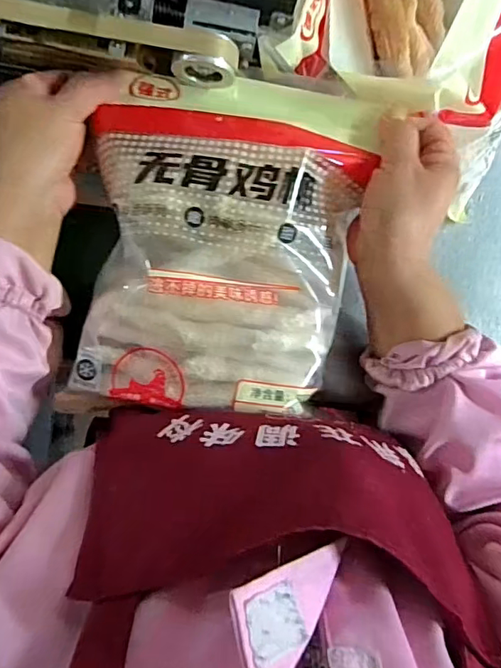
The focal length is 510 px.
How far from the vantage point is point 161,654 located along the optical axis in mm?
214

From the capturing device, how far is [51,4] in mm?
352

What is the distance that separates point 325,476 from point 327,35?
13.24 inches

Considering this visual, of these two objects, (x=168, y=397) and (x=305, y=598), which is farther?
(x=168, y=397)

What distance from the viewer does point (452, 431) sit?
35.9 cm

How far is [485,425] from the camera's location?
354 millimetres

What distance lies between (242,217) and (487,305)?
40.6 cm

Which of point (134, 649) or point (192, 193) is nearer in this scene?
point (134, 649)

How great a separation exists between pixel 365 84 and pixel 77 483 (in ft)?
1.189

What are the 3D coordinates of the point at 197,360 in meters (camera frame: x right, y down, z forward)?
(-0.038, 0.019, 0.363)

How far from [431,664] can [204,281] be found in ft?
0.821

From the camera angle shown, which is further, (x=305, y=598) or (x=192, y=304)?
(x=192, y=304)

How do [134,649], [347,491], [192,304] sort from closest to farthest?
[134,649]
[347,491]
[192,304]

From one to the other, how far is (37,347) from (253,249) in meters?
0.174

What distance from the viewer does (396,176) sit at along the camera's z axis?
0.363 meters

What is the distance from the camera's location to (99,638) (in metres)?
0.212

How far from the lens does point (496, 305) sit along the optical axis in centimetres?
63.6

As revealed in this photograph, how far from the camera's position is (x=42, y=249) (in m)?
0.381

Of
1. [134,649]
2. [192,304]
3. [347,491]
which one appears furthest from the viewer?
[192,304]

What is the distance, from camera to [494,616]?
0.281 metres

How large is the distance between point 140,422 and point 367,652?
0.213 meters

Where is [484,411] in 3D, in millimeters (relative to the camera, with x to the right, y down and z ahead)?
(163, 54, 358)

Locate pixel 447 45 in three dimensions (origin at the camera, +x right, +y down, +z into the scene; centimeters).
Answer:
(14.8, -21.7, 38.5)
